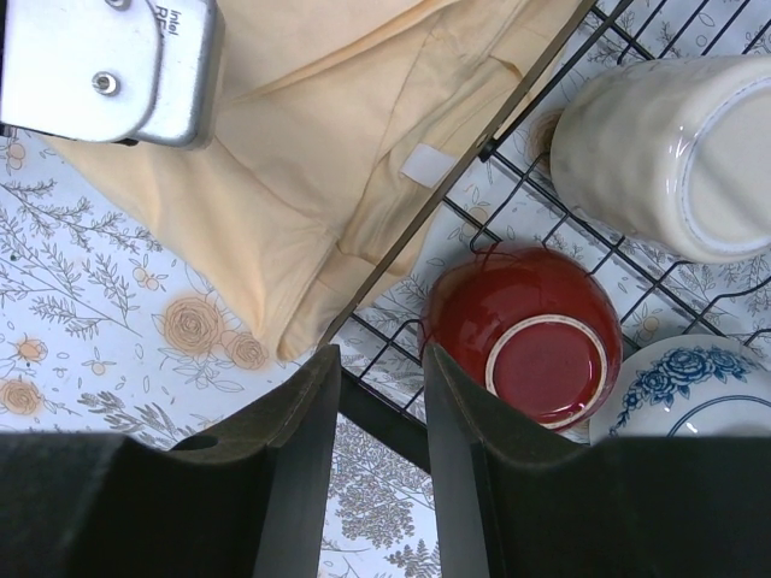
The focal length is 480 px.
Is the straight-line distance from the robot's fingertips to the white label more than 33 centimeters? Answer yes or no. -> No
Would the gripper fingertips be able to reach the red bowl at column 521, row 316 by moving at most 30 centimeters in a straight line? Answer yes or no. -> Yes
Is 2 centimeters forward too short, in the sense that the gripper's fingertips would stop short of the rack at column 392, row 420? Answer yes or no. -> Yes
in the photo, does the red bowl at column 521, row 316 have to go down or up to get to the rack at column 392, row 420? -> down
